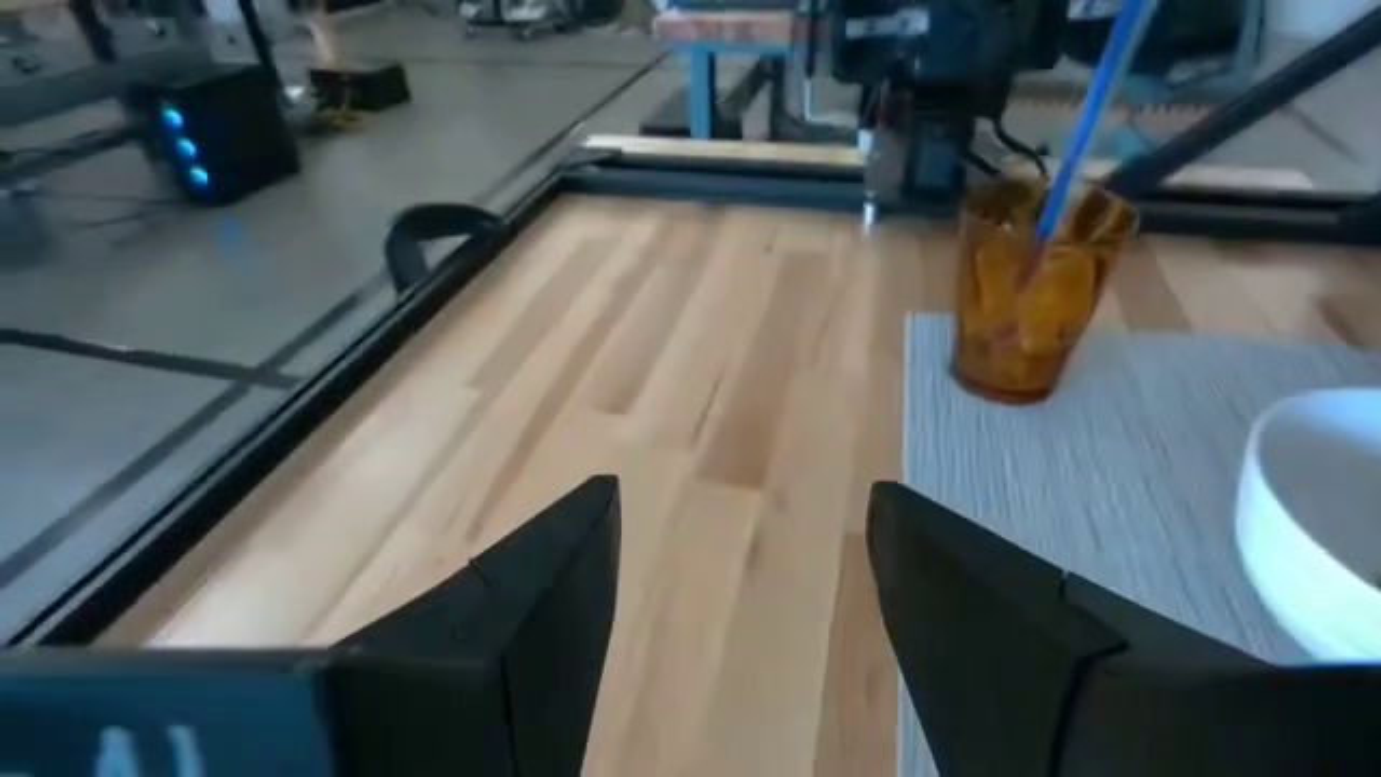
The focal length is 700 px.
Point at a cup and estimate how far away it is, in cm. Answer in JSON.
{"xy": [1028, 281], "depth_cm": 36.7}
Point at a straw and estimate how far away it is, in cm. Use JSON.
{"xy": [1067, 173], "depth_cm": 31.1}
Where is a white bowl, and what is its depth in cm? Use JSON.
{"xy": [1310, 467], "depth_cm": 31.6}
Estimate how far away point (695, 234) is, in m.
0.636
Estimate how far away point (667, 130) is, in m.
1.882
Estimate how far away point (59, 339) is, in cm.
219.3
